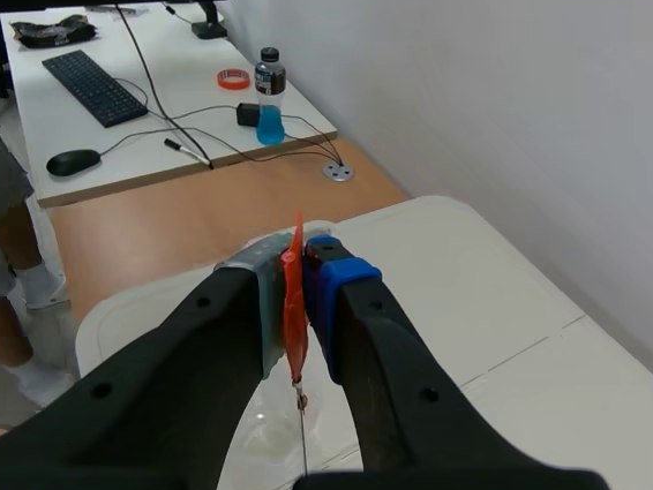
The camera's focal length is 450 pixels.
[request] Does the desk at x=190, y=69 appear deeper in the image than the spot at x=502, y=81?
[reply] Yep
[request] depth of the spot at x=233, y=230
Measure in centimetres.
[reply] 91.3 centimetres
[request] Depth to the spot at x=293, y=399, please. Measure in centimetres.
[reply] 45.5 centimetres
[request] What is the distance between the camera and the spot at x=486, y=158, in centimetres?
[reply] 79.8 centimetres
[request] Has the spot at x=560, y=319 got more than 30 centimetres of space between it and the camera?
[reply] Yep
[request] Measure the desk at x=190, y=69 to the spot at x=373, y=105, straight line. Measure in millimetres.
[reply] 622 millimetres
